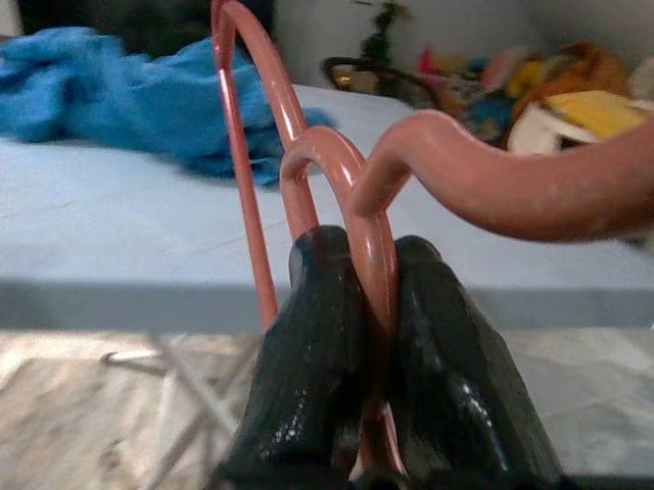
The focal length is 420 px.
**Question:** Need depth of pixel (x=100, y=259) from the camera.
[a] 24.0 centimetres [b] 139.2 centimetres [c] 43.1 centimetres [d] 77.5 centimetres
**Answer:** [a] 24.0 centimetres

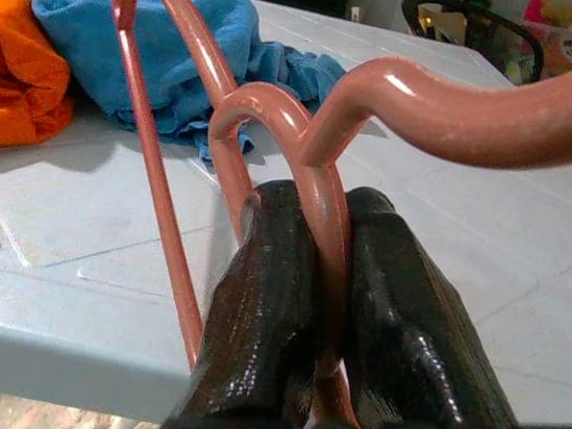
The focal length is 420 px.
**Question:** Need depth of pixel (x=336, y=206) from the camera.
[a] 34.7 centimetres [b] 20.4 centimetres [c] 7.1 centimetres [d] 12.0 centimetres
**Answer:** [c] 7.1 centimetres

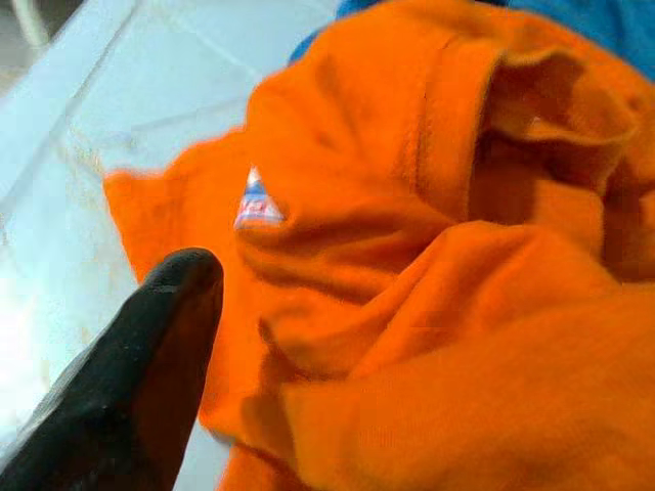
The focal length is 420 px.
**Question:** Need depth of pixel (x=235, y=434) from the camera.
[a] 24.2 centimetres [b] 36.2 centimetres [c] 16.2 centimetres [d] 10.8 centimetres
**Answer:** [d] 10.8 centimetres

